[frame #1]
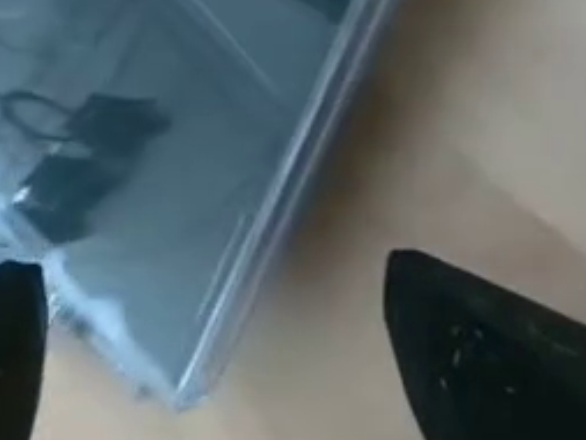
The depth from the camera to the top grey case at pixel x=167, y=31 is 14.5 centimeters.
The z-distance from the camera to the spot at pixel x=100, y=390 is 18.7 centimeters.
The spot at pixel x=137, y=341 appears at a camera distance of 15.5 centimeters.
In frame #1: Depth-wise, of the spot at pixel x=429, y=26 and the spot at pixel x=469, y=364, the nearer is the spot at pixel x=469, y=364.
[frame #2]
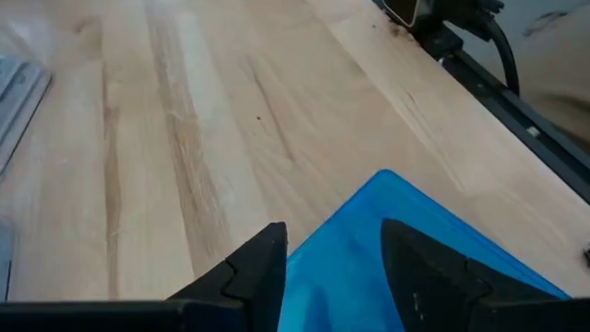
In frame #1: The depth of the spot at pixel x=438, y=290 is 9.6 centimeters.
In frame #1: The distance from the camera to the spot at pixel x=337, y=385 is 14.9 centimeters.
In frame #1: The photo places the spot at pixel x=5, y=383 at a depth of 8.1 centimeters.
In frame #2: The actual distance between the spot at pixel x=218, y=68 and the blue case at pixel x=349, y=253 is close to 18.3 centimeters.
